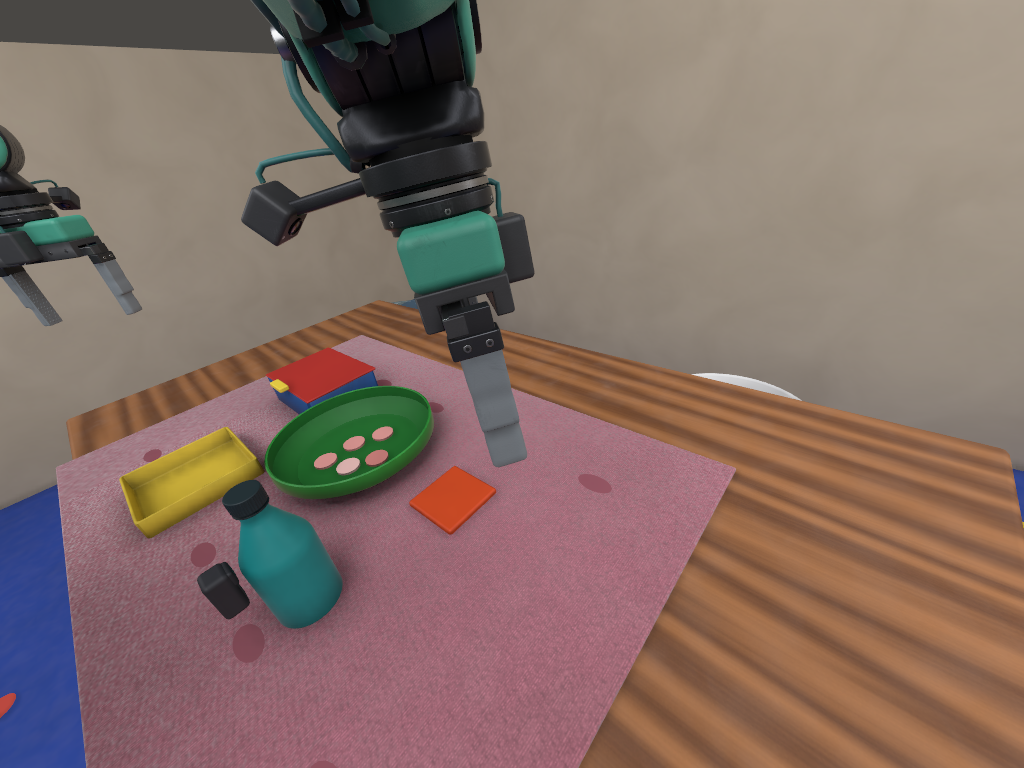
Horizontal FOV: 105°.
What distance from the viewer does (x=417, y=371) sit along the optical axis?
0.89 m

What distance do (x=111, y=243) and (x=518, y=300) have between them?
7.008 feet

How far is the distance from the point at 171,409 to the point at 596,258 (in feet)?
6.10

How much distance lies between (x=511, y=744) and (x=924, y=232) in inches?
71.43

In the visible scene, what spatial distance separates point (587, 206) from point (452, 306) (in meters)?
2.03

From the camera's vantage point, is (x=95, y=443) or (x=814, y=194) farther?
(x=814, y=194)

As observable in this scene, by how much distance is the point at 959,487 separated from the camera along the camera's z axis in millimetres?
467

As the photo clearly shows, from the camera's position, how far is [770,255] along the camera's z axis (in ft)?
5.18

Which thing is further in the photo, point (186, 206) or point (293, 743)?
point (186, 206)

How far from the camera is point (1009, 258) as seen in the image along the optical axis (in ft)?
3.89

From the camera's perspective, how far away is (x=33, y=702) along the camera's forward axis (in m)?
1.14

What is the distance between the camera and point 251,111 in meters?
2.23

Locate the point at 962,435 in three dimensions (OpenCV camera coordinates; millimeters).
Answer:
(1646, 188, 1446)

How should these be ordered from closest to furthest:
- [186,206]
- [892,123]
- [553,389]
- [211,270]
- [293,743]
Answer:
1. [293,743]
2. [553,389]
3. [892,123]
4. [186,206]
5. [211,270]

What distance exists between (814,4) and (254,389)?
1.94 meters

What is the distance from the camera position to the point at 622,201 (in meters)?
1.87

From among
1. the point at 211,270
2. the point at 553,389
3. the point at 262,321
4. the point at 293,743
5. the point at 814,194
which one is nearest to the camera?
the point at 293,743

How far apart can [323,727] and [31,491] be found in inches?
109.46

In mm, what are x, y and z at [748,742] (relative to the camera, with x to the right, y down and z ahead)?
(180, 273, 301)

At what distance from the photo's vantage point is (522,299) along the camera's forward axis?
259.3cm

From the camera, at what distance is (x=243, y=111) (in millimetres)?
2204

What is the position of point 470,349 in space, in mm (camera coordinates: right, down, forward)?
(-20, -16, 188)

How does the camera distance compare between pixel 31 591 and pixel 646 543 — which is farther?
pixel 31 591
